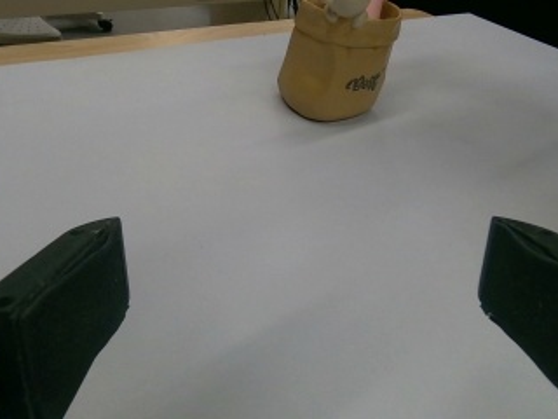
In the depth comparison of point (283, 395) and point (339, 107), the closer one is point (283, 395).
Point (149, 360) sits 6 inches from the camera.
Seen from the camera, point (286, 112) lies further off than point (129, 217) by about 4 inches.
